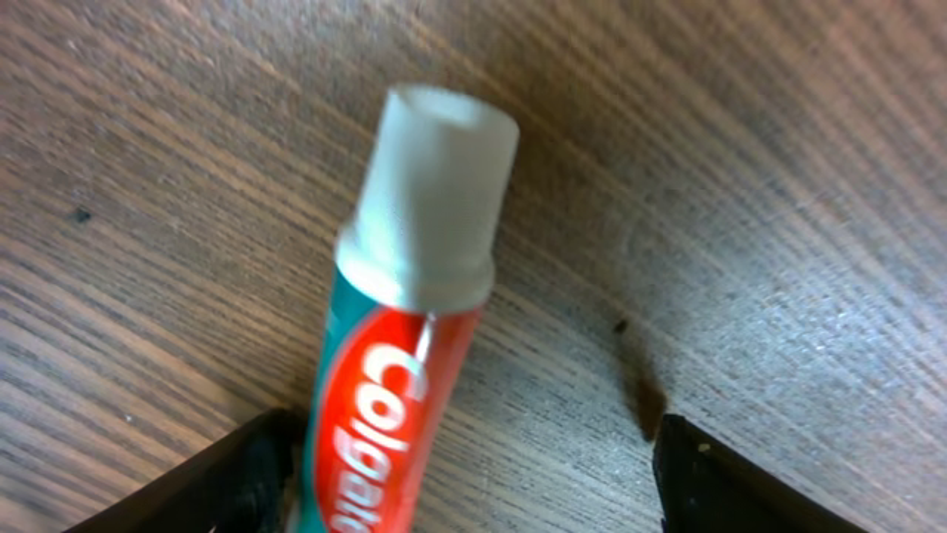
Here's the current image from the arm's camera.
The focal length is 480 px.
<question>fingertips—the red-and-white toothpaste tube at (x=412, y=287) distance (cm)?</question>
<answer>Around 4.2 centimetres</answer>
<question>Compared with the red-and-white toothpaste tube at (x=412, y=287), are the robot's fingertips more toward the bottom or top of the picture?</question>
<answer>Bottom</answer>
